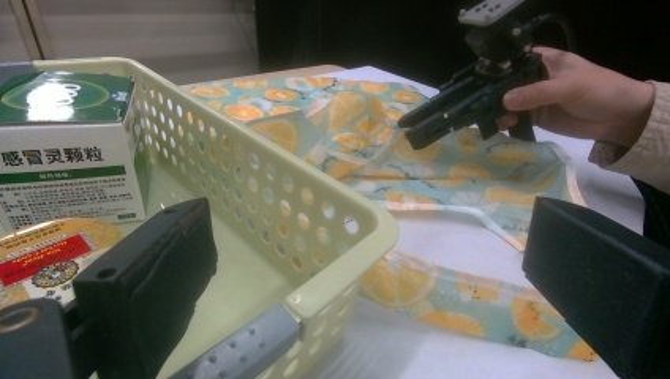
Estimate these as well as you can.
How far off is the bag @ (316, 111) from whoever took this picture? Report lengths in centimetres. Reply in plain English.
The distance between the lens and the bag @ (316, 111) is 34.0 centimetres.
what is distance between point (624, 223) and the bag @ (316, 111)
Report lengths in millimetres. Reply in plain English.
Between point (624, 223) and the bag @ (316, 111), the distance is 322 millimetres.
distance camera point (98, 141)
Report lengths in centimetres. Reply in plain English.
Along the camera's viewing axis, point (98, 141) is 20.3 centimetres out.
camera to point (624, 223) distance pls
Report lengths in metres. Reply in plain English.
The range from the camera to point (624, 223) is 0.333 metres.
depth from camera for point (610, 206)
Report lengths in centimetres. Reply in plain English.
Point (610, 206) is at a depth of 35.8 centimetres.
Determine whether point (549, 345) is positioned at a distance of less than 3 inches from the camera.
no
